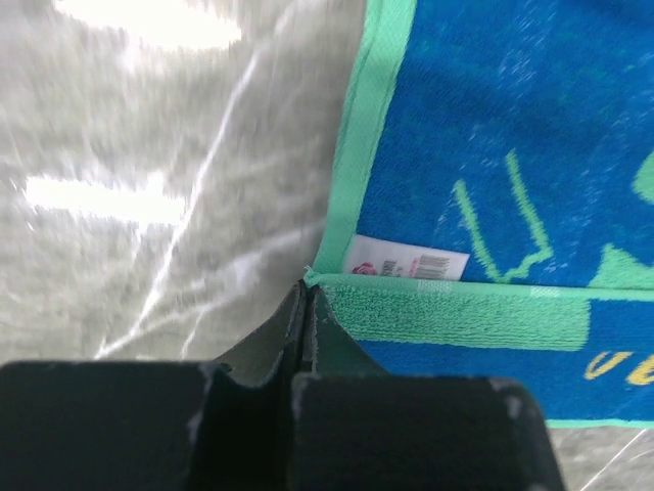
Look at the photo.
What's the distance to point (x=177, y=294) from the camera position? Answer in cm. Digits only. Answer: 15.3
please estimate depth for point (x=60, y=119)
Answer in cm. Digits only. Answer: 12.4
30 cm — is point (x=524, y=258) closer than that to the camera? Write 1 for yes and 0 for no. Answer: 1
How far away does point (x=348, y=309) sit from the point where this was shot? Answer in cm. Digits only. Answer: 16.5
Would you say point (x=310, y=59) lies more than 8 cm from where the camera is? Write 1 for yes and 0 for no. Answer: 1
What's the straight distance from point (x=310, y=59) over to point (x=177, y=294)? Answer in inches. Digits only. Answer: 3.8
